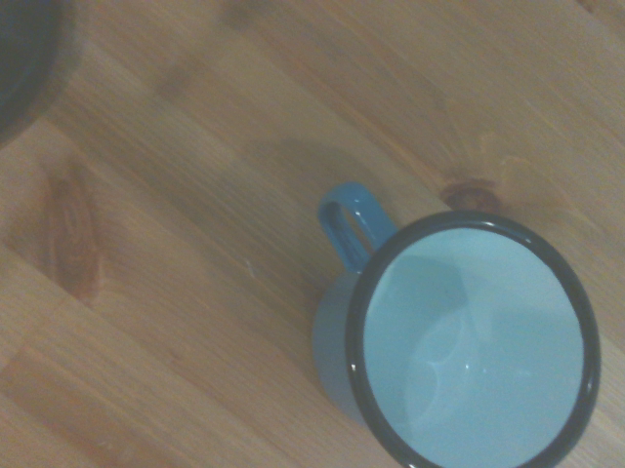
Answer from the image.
Compute the depth of the point at (301, 345) in camera coordinates. [inches]
~10.1 in
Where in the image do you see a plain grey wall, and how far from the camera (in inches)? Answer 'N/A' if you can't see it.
N/A
The mug @ (471, 343) — depth (inches)? Answer 'N/A' if you can't see it.
~10.5 in
What distance separates the point at (501, 143) from the camera (inches)?
~11.7 in
